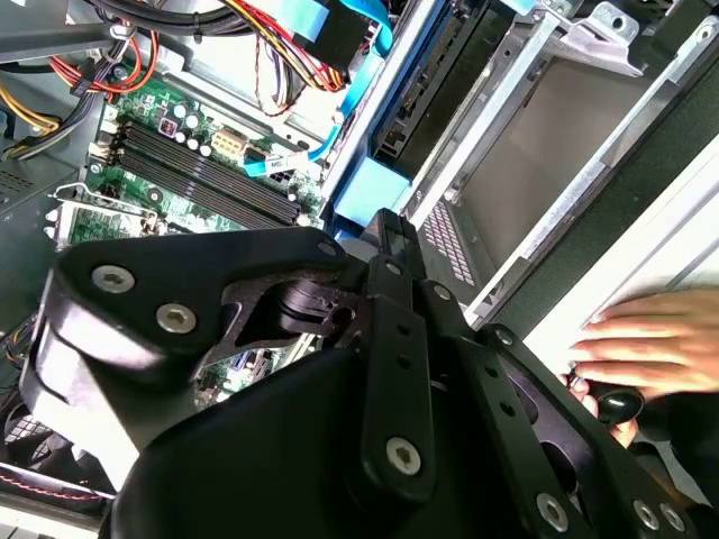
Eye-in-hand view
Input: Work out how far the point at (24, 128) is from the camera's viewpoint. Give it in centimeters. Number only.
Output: 31.4
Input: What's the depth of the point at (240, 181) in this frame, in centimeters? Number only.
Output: 31.5
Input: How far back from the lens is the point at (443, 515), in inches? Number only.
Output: 2.6
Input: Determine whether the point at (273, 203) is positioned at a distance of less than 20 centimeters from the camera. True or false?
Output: False.
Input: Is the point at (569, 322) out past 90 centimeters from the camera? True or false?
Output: False.
